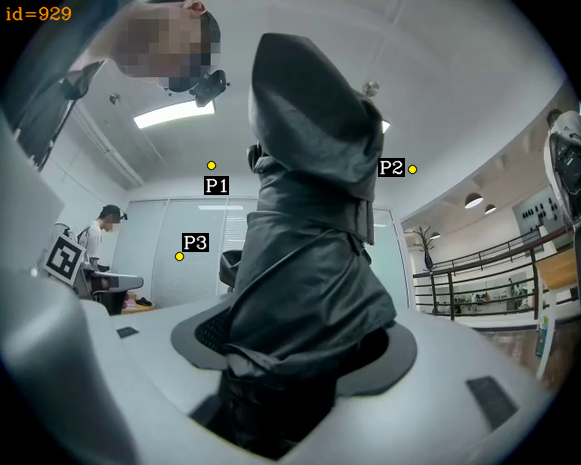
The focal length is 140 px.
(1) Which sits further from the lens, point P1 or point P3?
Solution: That's point P1.
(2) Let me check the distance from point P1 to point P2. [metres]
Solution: Just about 3.68 m.
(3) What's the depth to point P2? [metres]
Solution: I'd say 1.95 m.
